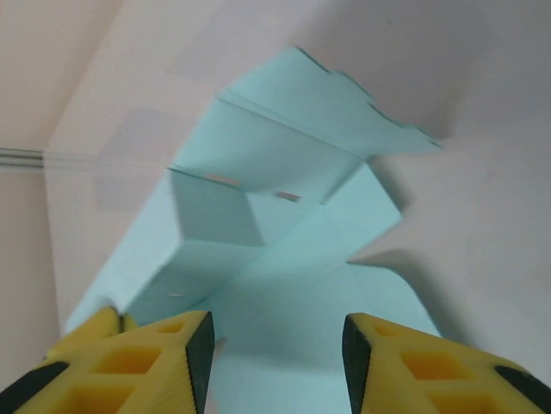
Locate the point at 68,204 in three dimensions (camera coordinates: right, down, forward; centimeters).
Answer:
(-37.2, -0.4, 60.8)

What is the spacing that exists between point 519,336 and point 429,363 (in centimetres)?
10.4

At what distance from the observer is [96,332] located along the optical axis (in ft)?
0.578

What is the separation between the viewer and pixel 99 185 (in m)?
0.492

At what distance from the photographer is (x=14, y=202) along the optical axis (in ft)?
2.369

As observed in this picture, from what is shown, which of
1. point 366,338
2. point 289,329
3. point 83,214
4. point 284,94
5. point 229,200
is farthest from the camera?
point 83,214

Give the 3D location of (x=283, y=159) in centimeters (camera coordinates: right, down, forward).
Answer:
(0.5, -2.4, 16.8)

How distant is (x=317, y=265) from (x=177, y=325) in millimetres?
145

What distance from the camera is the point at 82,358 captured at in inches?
2.59

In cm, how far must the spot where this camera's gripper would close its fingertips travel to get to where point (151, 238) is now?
8.7

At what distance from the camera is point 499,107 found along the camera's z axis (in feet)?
0.480

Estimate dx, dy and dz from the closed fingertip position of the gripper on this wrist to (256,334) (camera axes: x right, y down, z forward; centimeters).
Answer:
(-1.4, 6.3, 16.4)

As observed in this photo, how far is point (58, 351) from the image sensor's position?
17.2 centimetres

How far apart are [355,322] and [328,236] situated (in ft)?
0.425

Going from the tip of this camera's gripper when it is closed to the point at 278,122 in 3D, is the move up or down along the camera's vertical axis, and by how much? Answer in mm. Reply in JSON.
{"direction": "up", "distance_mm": 70}

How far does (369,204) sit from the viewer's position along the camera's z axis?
0.626 feet

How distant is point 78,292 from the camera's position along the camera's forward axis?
0.576m

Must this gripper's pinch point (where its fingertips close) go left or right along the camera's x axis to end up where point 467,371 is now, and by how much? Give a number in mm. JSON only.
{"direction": "right", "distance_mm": 34}

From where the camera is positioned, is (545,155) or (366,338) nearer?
(366,338)

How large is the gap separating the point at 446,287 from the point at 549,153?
7.2 cm

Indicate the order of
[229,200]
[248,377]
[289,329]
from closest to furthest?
[229,200] → [289,329] → [248,377]

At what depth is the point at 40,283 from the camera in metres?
0.709

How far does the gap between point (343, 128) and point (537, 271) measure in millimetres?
100

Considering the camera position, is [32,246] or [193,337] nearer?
[193,337]

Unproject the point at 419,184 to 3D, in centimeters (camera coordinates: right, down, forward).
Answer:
(7.4, -1.2, 17.1)

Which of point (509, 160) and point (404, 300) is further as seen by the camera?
point (404, 300)

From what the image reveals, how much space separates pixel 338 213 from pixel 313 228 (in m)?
0.022
